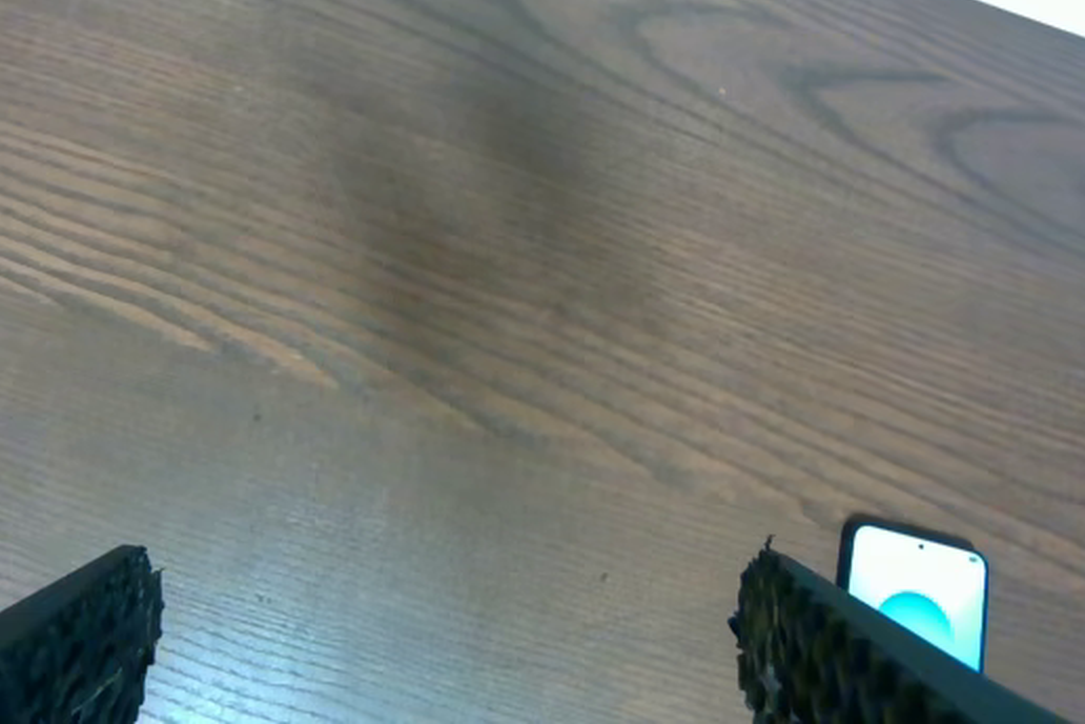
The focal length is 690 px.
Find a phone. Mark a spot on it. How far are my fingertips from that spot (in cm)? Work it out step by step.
Where the fingertips would meet: pixel (447, 587), depth ≈ 9.5 cm
Phone: pixel (909, 569), depth ≈ 34.0 cm
Forward = object depth - fingertip depth = 34.0 - 9.5 = 24.5 cm
Right of the fingertips ≈ 23.0 cm
Down from the fingertips ≈ 7.9 cm
Total distance = √(forward² + right² + down²) = √(24.5² + 23.0² + 7.9²) = 34.5 cm
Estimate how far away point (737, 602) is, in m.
0.33
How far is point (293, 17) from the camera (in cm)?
37.2
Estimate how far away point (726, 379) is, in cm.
35.8
